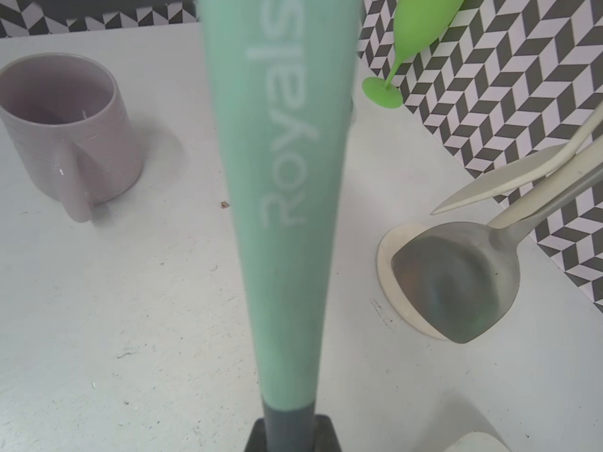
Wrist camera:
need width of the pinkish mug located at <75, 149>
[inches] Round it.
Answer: About 4 in
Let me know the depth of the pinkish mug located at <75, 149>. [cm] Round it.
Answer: About 27 cm
